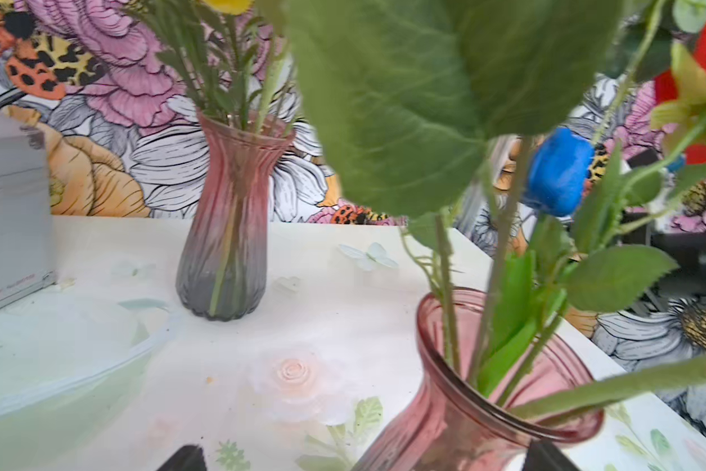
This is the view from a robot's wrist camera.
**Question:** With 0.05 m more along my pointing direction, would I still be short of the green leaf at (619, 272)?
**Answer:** yep

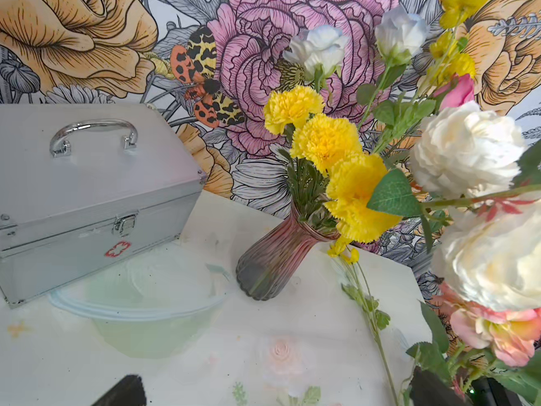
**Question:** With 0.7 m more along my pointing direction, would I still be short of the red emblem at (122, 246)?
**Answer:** nope

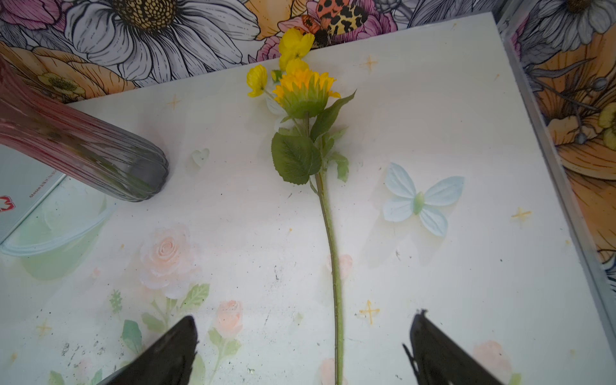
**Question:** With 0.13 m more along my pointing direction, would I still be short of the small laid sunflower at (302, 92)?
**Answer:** yep

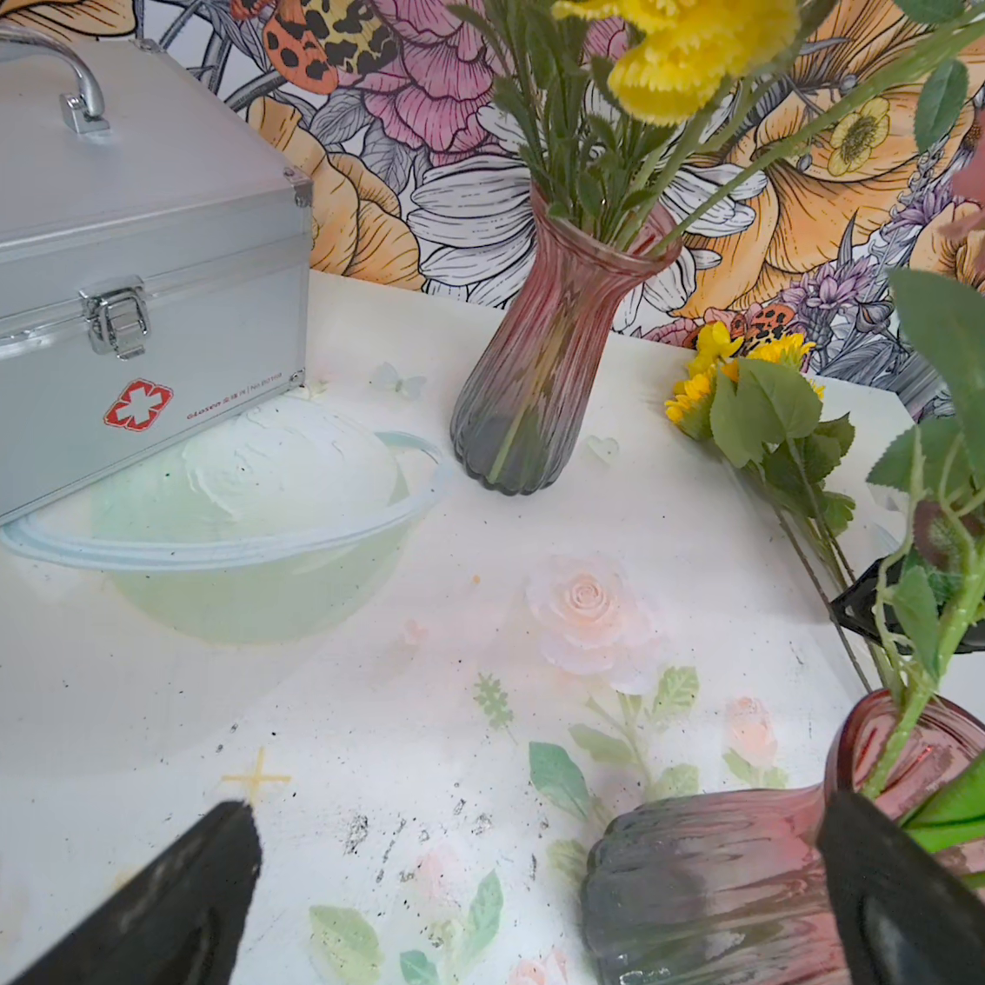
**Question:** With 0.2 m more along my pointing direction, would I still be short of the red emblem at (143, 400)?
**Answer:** yep

